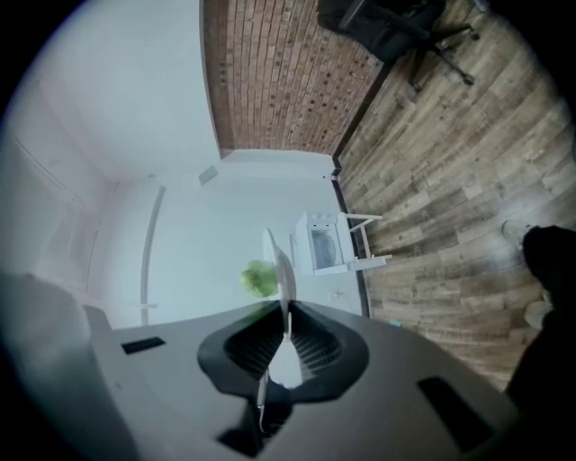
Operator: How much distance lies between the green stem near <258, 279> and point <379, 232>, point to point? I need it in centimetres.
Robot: The Euclidean distance from the green stem near <258, 279> to point <379, 232> measures 125.2 centimetres.
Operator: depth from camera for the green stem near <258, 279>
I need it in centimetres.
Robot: The green stem near <258, 279> appears at a camera distance of 10.6 centimetres.
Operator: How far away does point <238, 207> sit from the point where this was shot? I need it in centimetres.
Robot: Point <238, 207> sits 126.0 centimetres from the camera.
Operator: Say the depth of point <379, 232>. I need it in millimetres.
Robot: The estimated depth of point <379, 232> from the camera is 1058 millimetres.
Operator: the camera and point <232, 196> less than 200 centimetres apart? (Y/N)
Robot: Y
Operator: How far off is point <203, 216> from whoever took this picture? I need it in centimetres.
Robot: Point <203, 216> has a depth from the camera of 116.4 centimetres.
